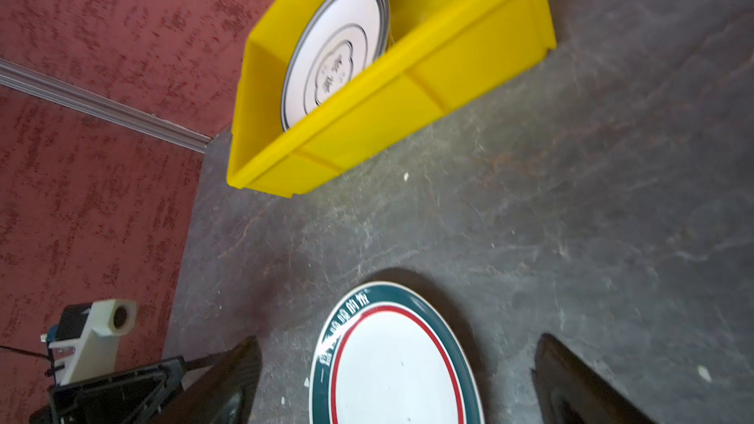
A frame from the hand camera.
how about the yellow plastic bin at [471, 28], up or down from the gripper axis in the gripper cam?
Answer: up
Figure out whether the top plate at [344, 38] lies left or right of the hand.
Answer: left
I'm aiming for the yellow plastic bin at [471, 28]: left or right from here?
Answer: right
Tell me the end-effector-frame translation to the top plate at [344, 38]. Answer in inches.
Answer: left by 2.5 inches, up by 3.8 inches and forward by 12.8 inches
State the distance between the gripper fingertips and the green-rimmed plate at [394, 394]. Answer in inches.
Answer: approx. 7.0 inches
